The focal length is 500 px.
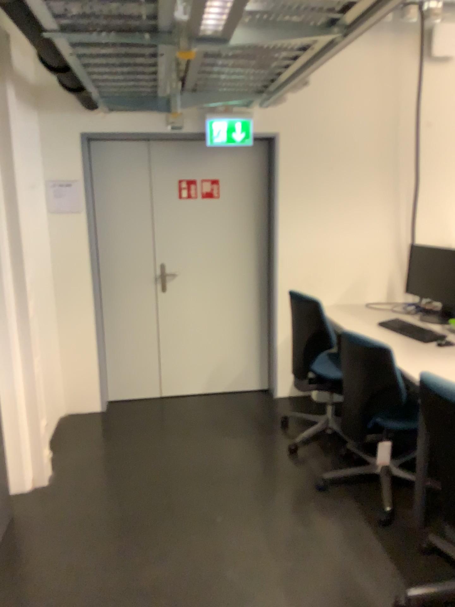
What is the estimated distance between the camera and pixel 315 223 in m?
3.74

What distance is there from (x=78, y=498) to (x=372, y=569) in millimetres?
1518

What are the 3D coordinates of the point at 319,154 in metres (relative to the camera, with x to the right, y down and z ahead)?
(0.68, -1.05, 3.63)

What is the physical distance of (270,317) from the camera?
4.03 m

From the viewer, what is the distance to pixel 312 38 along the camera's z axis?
5.86ft

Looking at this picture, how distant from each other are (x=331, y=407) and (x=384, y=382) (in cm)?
118

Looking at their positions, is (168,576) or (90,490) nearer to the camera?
(168,576)

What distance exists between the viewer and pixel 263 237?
12.8 feet

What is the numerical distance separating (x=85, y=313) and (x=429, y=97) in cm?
297

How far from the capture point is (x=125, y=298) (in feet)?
12.6

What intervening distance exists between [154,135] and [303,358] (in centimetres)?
192

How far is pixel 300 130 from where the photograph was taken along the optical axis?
358 centimetres

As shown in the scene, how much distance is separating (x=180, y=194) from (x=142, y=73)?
5.15ft

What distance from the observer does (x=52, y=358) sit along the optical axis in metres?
3.53

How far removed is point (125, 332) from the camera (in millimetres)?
3879

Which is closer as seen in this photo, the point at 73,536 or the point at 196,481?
the point at 73,536

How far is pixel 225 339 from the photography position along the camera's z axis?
4027 mm

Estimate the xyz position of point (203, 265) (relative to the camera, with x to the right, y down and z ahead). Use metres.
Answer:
(-0.18, -0.24, 3.88)

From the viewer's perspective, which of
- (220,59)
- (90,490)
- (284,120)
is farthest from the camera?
(284,120)

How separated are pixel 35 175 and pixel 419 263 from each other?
102 inches

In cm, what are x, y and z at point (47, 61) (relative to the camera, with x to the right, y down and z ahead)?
(-83, -108, 228)

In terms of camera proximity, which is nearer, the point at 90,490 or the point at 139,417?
the point at 90,490

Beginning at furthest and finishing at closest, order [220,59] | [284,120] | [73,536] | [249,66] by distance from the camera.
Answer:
[284,120] > [73,536] > [249,66] > [220,59]
